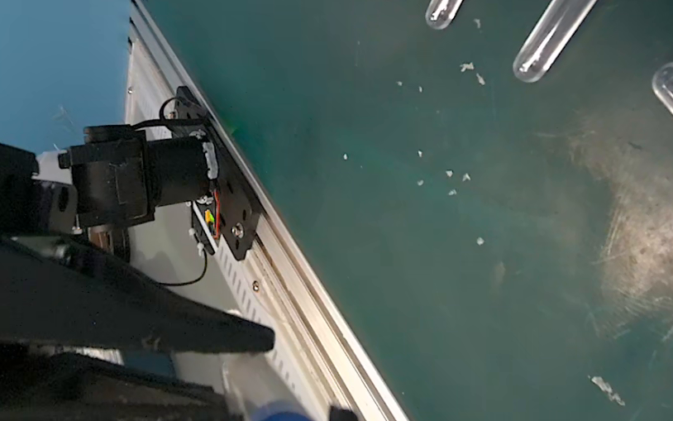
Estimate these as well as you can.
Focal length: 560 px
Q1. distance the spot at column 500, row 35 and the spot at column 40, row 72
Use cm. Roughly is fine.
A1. 66 cm

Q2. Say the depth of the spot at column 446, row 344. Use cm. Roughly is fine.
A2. 33 cm

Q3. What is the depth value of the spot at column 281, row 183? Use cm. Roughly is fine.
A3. 46 cm

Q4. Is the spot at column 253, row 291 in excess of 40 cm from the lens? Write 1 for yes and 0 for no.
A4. 1

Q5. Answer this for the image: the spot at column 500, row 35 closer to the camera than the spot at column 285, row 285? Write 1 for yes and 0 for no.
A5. 1

